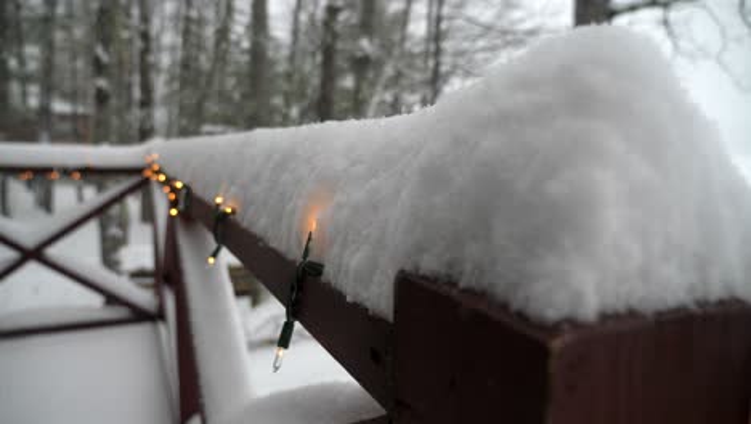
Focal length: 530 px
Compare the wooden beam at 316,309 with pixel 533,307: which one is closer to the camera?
Pixel 533,307
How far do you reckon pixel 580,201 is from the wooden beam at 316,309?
0.592 metres
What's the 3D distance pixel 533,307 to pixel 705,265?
0.263 metres
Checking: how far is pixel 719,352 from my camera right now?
0.679 metres
